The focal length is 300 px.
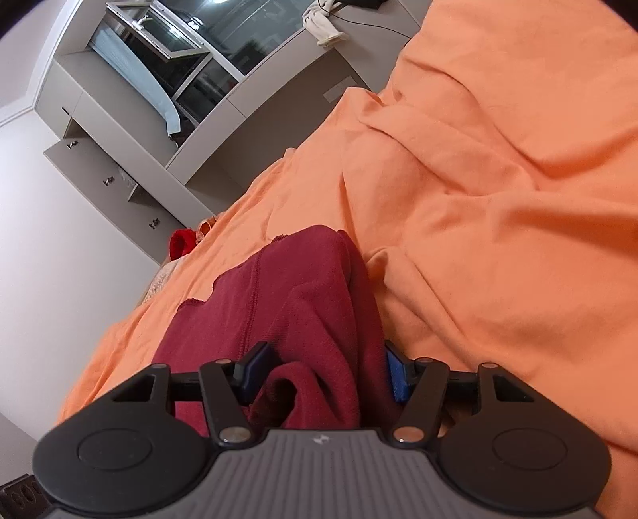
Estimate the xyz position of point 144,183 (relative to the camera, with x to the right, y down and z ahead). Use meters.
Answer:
(-1.350, -0.737, 1.867)

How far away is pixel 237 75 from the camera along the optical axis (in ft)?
6.210

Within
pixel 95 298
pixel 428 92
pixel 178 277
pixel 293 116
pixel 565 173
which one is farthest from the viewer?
pixel 293 116

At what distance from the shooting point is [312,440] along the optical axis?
0.060 m

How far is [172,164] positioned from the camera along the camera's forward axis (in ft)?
5.857

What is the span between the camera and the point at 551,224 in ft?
0.340

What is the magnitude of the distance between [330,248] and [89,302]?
2109 mm

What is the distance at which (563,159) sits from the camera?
11.9 centimetres

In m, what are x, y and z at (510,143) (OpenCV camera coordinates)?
(0.133, -0.097, 0.163)

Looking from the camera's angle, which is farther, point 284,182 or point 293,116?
point 293,116

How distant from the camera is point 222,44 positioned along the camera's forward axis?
179.7cm

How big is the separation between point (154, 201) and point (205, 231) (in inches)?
50.95

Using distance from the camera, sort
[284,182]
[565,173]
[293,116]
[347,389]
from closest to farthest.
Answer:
1. [347,389]
2. [565,173]
3. [284,182]
4. [293,116]

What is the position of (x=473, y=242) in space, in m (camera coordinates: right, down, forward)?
(0.086, -0.021, 0.153)

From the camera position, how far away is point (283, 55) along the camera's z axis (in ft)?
4.226

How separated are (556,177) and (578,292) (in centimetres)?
9.1

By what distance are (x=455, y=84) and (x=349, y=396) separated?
259 millimetres

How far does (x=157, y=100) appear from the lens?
175.3 centimetres

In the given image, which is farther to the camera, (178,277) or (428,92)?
(178,277)

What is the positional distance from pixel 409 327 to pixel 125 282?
224.1 cm

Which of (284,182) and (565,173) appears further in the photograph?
(284,182)

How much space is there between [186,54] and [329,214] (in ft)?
7.141

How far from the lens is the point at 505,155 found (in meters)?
0.167
